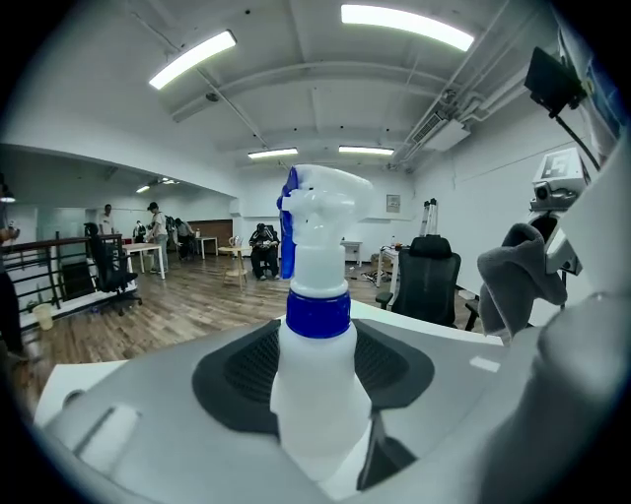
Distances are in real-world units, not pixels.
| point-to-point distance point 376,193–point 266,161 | 3.41 m |
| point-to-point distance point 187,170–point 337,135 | 3.52 m |
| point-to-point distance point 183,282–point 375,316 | 3.33 m |
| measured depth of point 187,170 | 2.52 m |
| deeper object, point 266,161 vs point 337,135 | point 266,161 |
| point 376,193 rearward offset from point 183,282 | 1.76 m |
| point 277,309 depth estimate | 1.82 m |
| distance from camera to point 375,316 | 0.43 m |
